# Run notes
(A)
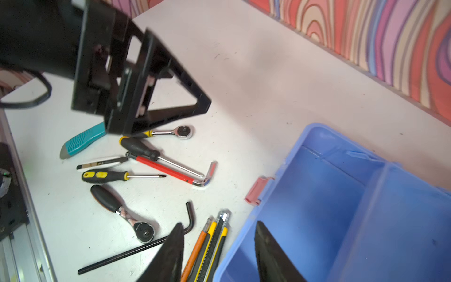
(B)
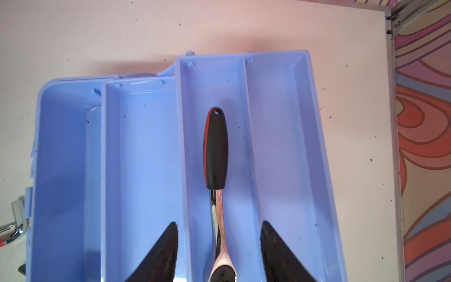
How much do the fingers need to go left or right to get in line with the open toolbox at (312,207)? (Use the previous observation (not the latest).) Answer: Right 0.166 meters.
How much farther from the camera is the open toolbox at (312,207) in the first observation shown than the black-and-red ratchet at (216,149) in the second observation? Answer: 0.132 meters.
